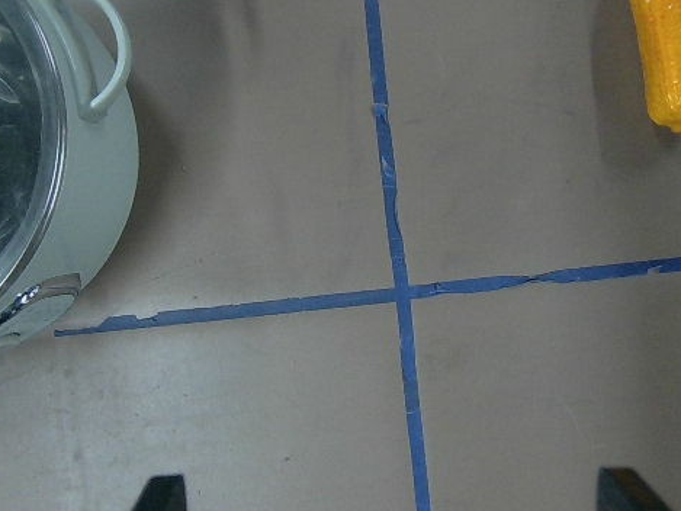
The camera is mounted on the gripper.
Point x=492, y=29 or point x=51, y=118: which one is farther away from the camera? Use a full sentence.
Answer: Of point x=492, y=29 and point x=51, y=118, the one farther from the camera is point x=492, y=29.
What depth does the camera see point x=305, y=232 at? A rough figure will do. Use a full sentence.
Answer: Point x=305, y=232 appears at a camera distance of 48cm.
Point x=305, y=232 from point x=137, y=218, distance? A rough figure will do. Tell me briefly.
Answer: Straight-line distance, point x=305, y=232 to point x=137, y=218: 12cm.
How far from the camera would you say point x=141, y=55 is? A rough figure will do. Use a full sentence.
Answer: From where the picture was taken, point x=141, y=55 is about 47cm away.
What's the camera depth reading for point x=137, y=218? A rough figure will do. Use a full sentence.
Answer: The depth at point x=137, y=218 is 48cm.
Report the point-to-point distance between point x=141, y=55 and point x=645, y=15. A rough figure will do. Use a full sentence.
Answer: Between point x=141, y=55 and point x=645, y=15, the distance is 34cm.
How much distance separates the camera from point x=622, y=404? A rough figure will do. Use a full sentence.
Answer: Relative to the camera, point x=622, y=404 sits at a depth of 48cm.
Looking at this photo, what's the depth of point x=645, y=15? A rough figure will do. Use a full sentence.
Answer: Point x=645, y=15 lies at roughly 44cm from the camera.
